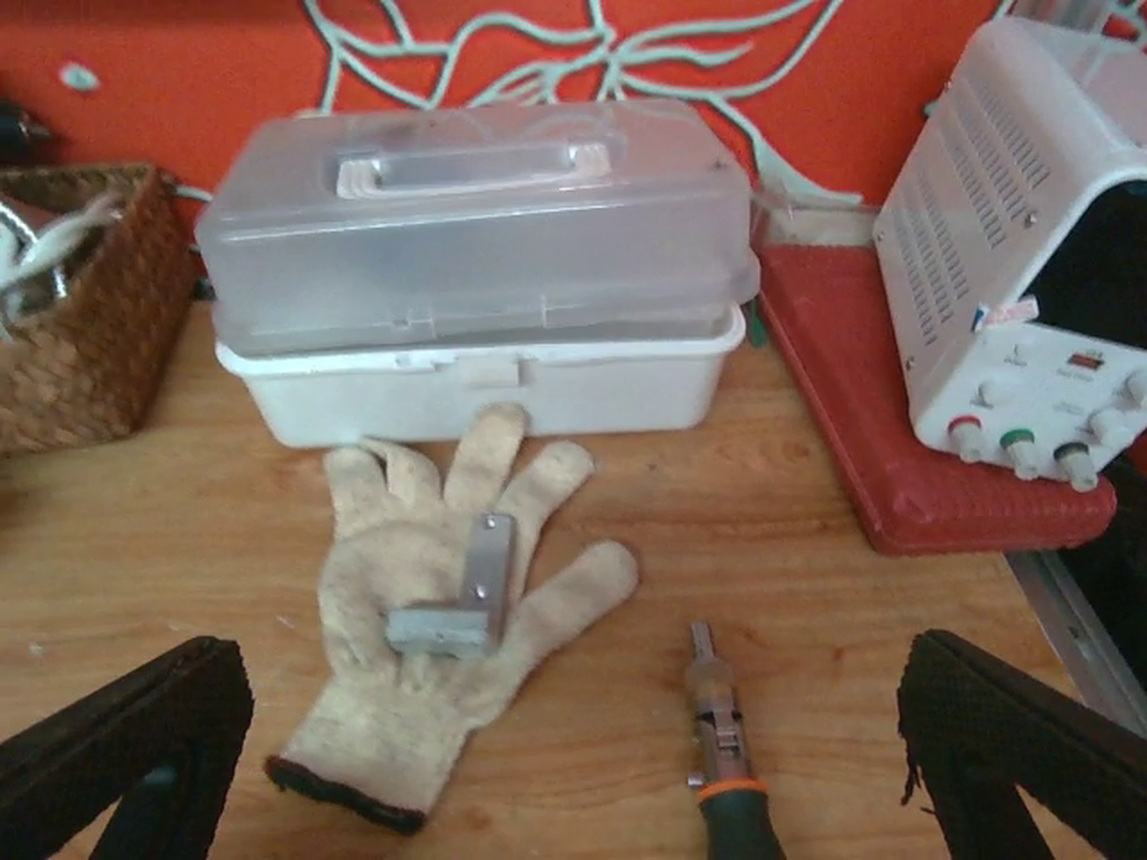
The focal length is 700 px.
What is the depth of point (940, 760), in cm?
8.5
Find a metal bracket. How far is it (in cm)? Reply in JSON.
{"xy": [463, 627], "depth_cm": 29.4}
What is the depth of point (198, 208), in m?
0.480
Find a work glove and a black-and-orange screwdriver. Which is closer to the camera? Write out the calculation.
Work glove: pixel (377, 748), depth ≈ 27.6 cm
Black-and-orange screwdriver: pixel (730, 796), depth ≈ 25.1 cm
Compare the depths: 25.1 < 27.6
Answer: black-and-orange screwdriver
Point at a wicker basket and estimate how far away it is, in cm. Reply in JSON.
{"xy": [81, 362], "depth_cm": 34.5}
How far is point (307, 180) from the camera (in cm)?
32.7
